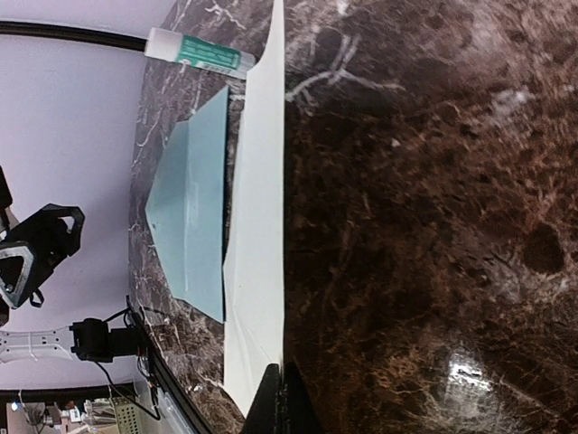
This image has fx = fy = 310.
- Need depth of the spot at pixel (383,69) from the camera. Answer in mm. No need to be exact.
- I'd say 135mm.
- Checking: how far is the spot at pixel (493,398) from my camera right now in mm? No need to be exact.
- I'd estimate 85mm.
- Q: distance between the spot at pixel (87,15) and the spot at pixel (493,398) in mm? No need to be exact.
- approx 966mm
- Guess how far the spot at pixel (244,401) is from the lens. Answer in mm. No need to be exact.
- 232mm, roughly.
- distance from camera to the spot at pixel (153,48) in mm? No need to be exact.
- It's about 192mm away.
